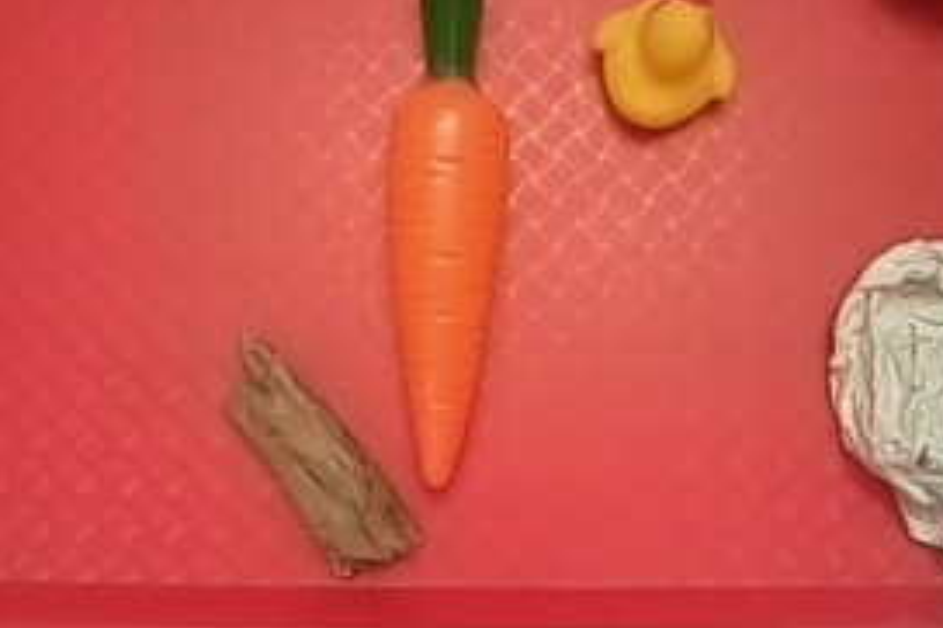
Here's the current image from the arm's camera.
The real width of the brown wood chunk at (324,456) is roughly 2 centimeters.
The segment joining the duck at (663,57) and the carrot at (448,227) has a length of 7 centimeters.
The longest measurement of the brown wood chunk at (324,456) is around 6 centimeters.
